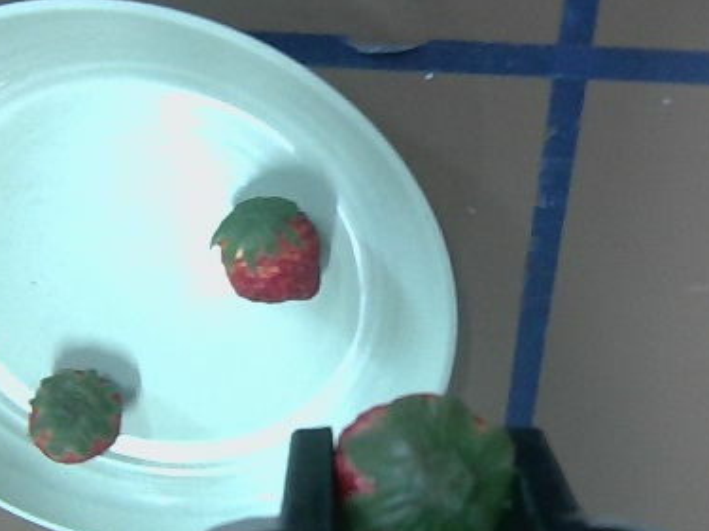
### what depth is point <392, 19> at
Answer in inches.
9.7 in

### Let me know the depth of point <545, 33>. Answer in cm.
24.5 cm

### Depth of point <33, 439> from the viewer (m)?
0.290 m

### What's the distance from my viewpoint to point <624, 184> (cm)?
26.7 cm

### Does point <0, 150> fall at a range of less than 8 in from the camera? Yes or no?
no

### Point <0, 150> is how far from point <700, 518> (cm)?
27.9 cm

